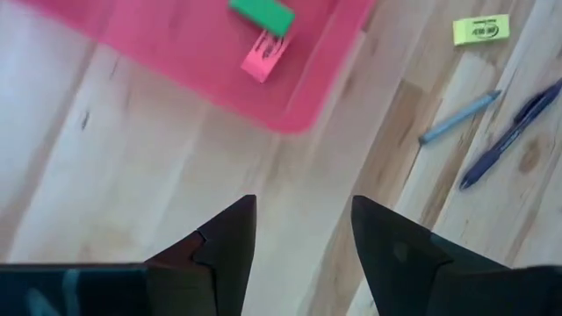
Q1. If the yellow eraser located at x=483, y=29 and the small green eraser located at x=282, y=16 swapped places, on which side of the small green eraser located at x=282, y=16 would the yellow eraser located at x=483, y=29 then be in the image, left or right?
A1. left

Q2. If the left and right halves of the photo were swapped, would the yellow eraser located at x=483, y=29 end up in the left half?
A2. yes

